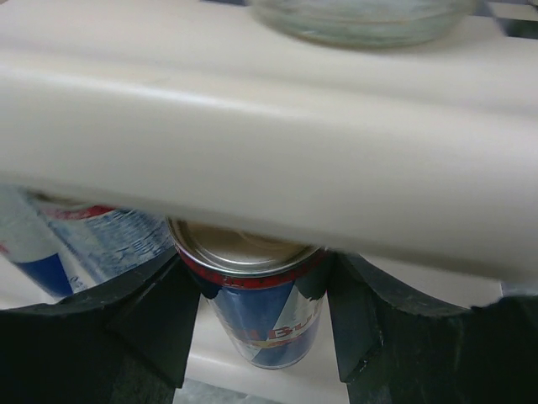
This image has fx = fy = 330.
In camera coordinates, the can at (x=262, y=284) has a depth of 90mm.
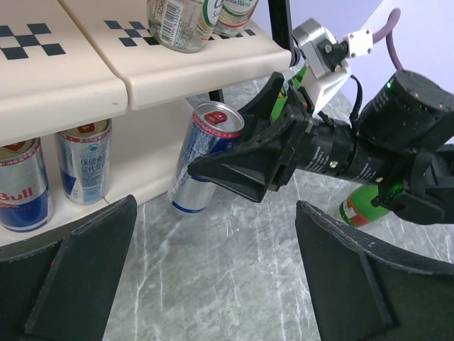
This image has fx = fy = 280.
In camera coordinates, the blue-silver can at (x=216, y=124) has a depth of 264mm.
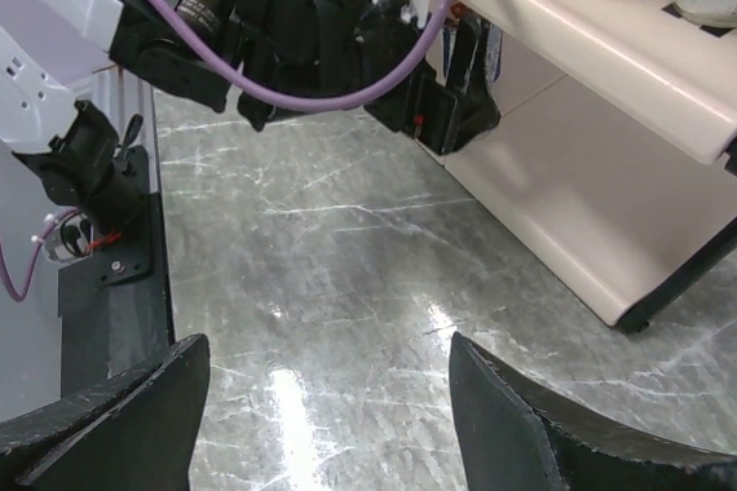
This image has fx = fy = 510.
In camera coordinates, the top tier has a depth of 253mm.
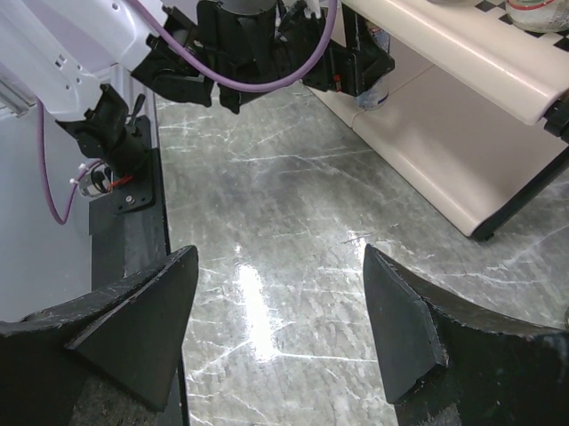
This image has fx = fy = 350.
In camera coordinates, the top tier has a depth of 248mm.
